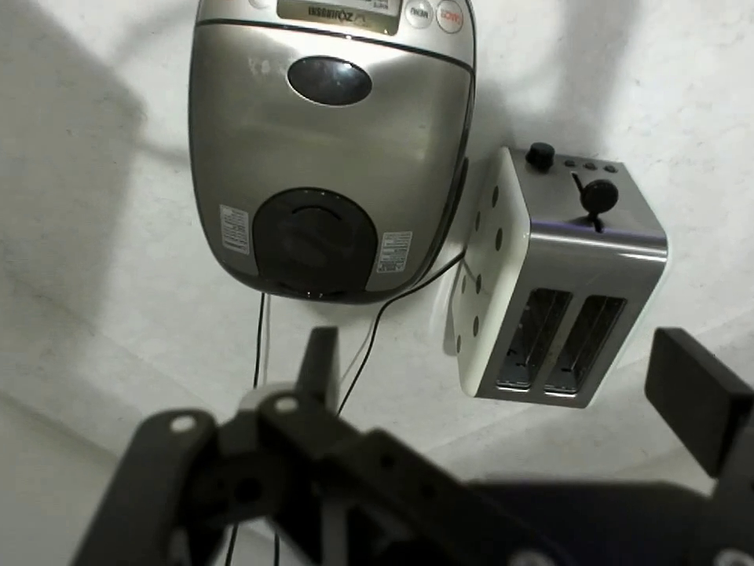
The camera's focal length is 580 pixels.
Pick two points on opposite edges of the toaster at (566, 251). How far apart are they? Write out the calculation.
Actual size ≈ 27.6 cm
Edge pixels: (516, 401), (597, 160)
Size in the image = √((597 − 516)² + (401 − 160)²) = 254 px
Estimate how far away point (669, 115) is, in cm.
62.0
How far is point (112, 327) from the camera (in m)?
0.84
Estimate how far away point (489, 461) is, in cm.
94.5
